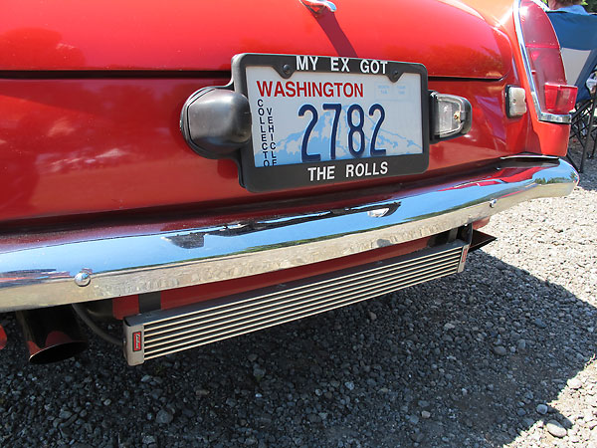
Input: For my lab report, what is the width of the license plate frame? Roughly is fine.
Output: ~1ft
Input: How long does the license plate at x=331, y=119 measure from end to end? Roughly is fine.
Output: ~1ft
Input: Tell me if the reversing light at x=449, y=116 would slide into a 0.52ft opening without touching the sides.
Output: yep
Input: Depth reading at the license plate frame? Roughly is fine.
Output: ~4ft
